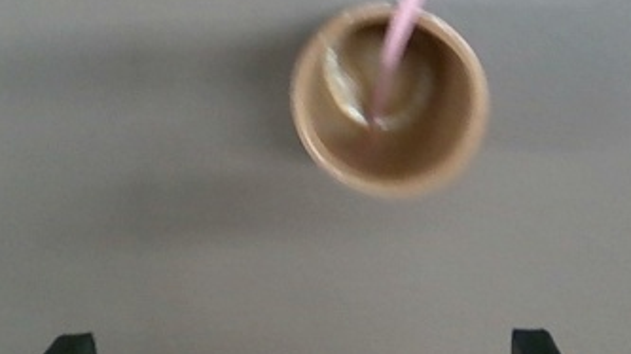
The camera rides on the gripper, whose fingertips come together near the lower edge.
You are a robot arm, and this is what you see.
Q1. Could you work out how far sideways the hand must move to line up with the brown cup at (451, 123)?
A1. right by 6.0 centimetres

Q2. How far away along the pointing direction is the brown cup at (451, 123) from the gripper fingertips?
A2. about 19.2 centimetres

